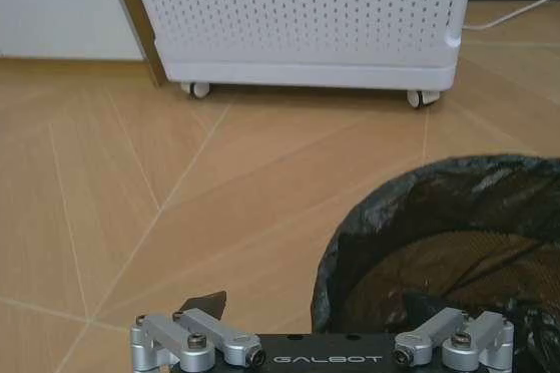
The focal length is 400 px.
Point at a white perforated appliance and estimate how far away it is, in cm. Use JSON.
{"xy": [368, 25], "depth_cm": 61.7}
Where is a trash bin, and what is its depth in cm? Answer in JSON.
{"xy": [508, 234], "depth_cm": 28.3}
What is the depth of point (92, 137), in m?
0.786
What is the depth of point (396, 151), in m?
0.668
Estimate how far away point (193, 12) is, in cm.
67.7
